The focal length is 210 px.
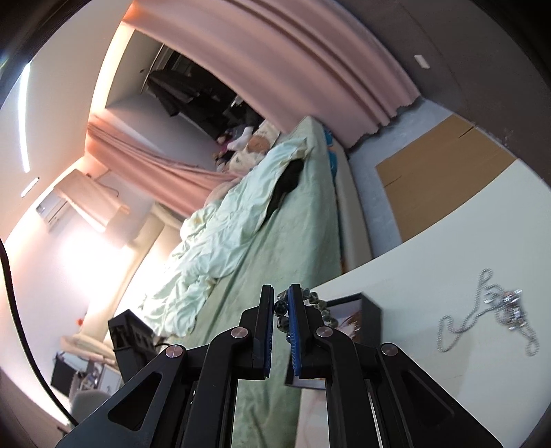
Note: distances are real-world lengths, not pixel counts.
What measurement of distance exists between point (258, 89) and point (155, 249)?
6.193 feet

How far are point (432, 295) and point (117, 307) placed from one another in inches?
88.29

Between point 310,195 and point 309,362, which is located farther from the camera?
point 310,195

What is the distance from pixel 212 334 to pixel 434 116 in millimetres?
1630

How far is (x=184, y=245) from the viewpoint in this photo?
144.2 centimetres

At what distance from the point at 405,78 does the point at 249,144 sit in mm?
1381

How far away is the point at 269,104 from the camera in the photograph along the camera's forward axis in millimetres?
1349

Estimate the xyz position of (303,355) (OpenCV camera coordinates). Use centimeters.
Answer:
(0.9, 4.3, 6.9)

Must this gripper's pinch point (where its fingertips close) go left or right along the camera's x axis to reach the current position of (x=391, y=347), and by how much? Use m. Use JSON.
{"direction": "right", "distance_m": 0.041}

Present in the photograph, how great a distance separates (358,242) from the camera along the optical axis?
2.272 ft

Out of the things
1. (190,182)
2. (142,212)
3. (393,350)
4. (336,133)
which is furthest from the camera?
(142,212)

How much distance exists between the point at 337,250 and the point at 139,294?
1.973 metres

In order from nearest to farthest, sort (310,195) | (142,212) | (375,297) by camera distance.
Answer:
(375,297) < (310,195) < (142,212)

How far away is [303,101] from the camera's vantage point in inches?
50.43

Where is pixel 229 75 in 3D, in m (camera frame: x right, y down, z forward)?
(-0.360, -1.186, 1.195)

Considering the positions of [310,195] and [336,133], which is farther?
[336,133]

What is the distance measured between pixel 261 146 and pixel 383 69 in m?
1.164

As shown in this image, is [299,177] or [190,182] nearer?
[299,177]

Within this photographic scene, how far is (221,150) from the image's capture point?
239.4cm

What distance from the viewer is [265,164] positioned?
0.839m

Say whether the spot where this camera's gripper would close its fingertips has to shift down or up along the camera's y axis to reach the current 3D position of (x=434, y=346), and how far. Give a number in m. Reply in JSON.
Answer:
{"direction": "down", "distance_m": 0.081}

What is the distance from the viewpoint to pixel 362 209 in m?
1.093

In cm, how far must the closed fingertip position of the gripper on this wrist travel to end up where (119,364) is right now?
17.2

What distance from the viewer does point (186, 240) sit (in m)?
1.475

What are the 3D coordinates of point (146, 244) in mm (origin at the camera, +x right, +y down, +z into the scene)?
(-1461, 77, 2026)

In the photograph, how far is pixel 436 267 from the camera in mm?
211

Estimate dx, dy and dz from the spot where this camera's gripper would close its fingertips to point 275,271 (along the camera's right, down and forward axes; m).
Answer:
(-0.008, 0.048, 0.402)
